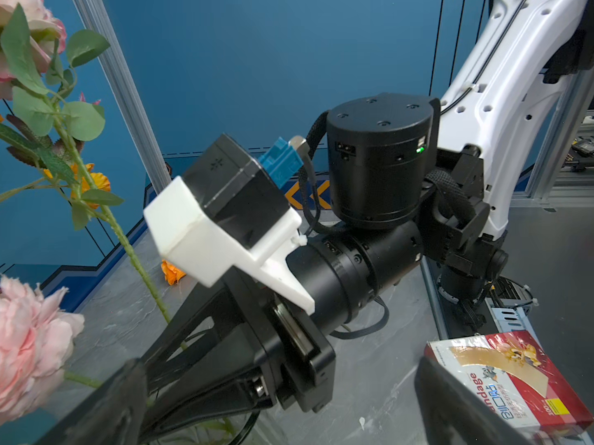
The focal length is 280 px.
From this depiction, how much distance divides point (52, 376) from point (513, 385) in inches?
18.19

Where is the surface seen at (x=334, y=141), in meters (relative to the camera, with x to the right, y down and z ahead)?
(0.020, -0.044, 0.158)

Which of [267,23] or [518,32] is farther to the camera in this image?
[267,23]

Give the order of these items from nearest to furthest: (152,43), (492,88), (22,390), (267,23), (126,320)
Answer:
(22,390) < (492,88) < (126,320) < (267,23) < (152,43)

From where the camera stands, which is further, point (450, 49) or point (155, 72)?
point (155, 72)

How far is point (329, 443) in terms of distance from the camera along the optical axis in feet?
1.200

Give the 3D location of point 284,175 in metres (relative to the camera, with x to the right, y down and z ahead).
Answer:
(-0.006, -0.019, 0.116)

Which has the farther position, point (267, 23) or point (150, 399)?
point (267, 23)

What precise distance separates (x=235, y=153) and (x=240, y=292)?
0.082 m

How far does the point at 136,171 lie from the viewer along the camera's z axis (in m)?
0.786

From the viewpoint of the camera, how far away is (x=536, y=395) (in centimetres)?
34.6

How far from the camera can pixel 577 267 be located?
1.768 feet

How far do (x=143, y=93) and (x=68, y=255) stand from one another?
0.428 meters

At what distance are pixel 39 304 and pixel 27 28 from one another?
0.164 metres

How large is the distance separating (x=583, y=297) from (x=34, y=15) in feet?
2.554

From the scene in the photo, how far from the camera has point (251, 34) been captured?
1.993ft

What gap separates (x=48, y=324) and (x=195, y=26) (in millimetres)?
670

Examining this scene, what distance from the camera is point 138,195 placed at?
31.21 inches

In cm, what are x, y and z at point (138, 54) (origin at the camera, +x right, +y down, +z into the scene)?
(-40.4, -39.8, 66.9)

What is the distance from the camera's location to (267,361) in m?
0.136

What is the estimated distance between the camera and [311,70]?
2.075 feet

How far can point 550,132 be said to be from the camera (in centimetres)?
63.9

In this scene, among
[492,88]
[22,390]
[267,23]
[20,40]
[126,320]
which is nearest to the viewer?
[22,390]
